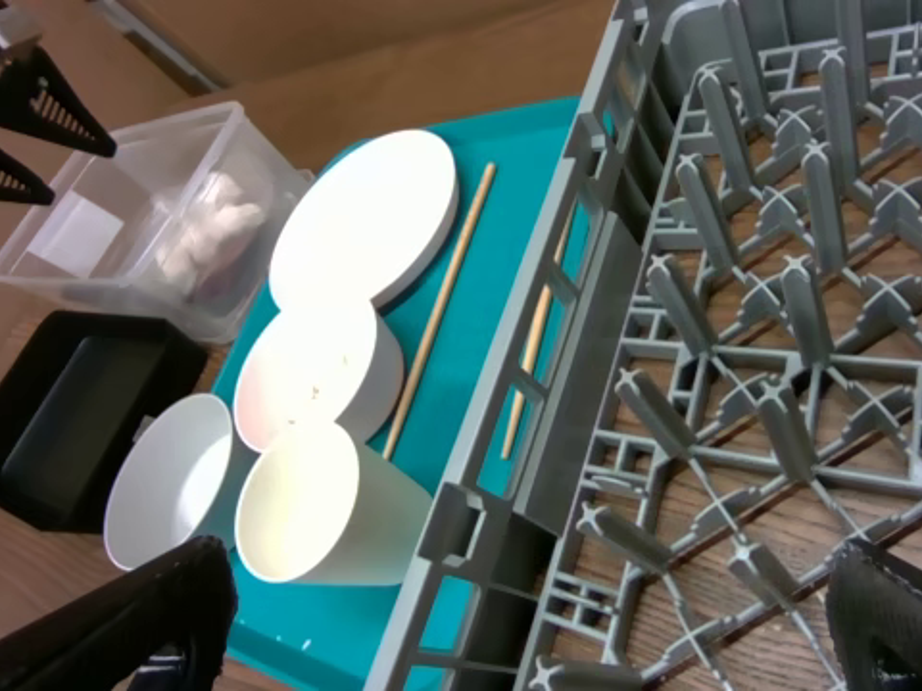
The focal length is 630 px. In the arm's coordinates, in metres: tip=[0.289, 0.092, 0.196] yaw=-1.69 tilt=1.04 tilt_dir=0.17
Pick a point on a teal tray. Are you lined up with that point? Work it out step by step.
Teal tray: pixel (310, 626)
Spot straight below the gripper: (747, 663)
Gap right in the picture ≈ -0.243 m
Gap up in the picture ≈ 0.025 m
Picture right, in the arm's axes = (cos(yaw), sin(yaw)) = (cos(-1.69), sin(-1.69)) = (-0.119, -0.993)
Picture up, in the arm's axes = (-sin(yaw), cos(yaw)) = (0.993, -0.119)
Move = gap right × picture right + gap up × picture up = -0.243 × (-0.119, -0.993) + 0.025 × (0.993, -0.119) = (0.054, 0.238) m
Goal = tip + move = (0.289, 0.092) + (0.054, 0.238) = (0.343, 0.330) m
Length of the move = √(0.054² + 0.238²) = 0.244 m
Lined up (within 0.02 m)? 0.244 ≥ 0.02, so no
